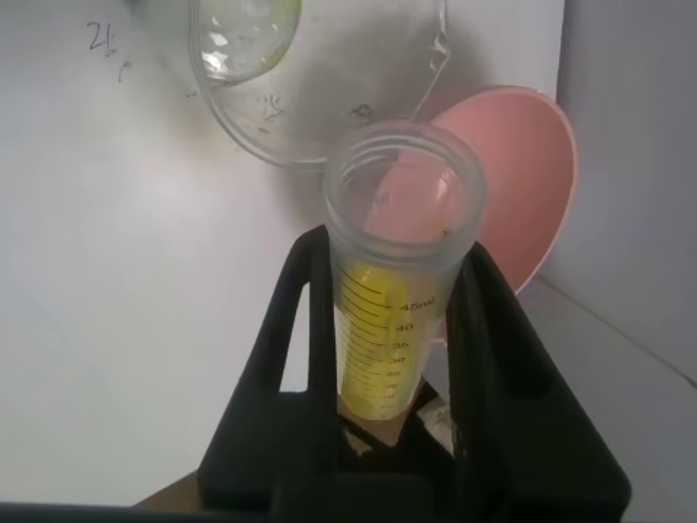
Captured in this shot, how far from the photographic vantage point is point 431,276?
10.6 cm

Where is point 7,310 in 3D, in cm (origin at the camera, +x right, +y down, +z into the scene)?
(-16.7, 2.4, 22.9)

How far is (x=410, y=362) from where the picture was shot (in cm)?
13.4

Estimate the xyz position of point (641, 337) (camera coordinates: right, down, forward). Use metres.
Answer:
(0.235, 0.061, 0.375)

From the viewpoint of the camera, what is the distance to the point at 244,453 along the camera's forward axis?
70 millimetres

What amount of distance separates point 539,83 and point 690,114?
0.311 feet

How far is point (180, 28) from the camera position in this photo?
0.20 m

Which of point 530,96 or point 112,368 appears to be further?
point 112,368

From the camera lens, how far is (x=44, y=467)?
0.28 metres

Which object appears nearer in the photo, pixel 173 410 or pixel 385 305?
pixel 385 305

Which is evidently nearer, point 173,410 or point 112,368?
point 112,368

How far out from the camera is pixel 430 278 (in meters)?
0.11

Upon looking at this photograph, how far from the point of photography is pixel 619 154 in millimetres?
318

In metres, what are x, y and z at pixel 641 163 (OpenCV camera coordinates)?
(0.191, -0.064, 0.305)

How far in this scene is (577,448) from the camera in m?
0.07

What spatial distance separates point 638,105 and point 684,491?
329 mm

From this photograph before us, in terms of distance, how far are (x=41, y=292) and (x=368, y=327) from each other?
0.634 ft

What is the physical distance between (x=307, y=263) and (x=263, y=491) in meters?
0.06

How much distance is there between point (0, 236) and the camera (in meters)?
0.21

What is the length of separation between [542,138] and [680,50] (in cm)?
8.5

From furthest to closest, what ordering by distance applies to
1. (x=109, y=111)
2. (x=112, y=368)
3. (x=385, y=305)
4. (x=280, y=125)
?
1. (x=112, y=368)
2. (x=280, y=125)
3. (x=109, y=111)
4. (x=385, y=305)

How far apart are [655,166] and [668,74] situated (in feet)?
0.19

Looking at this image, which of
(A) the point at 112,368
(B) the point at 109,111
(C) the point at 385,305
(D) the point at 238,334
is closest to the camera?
(C) the point at 385,305
